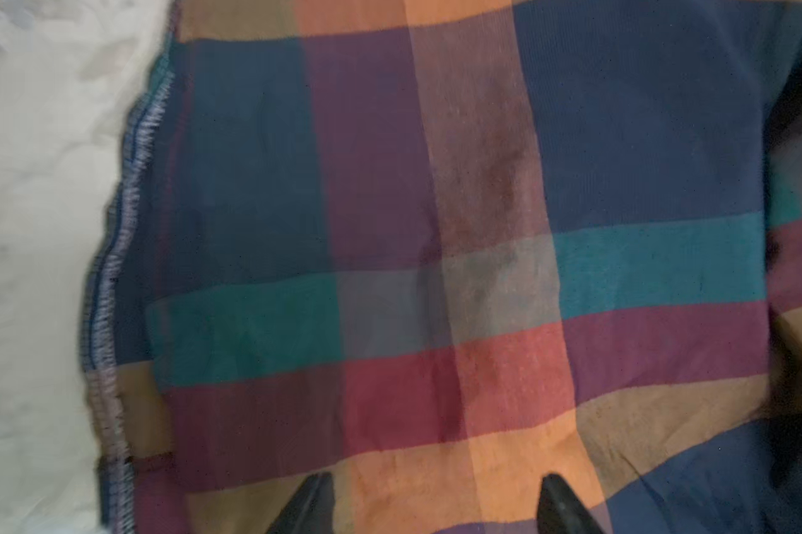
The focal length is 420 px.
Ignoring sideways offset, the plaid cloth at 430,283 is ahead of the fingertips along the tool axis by 0.094 meters.
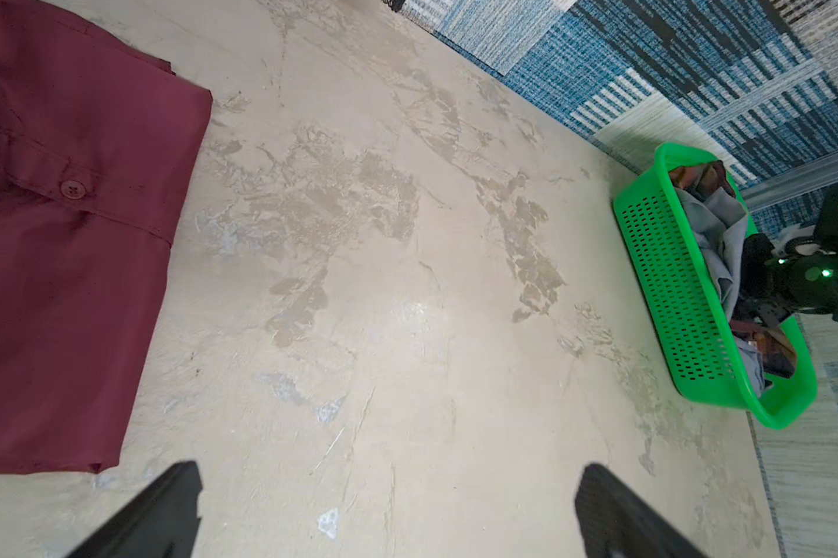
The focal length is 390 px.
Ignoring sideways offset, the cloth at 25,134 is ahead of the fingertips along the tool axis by 0.176 meters.
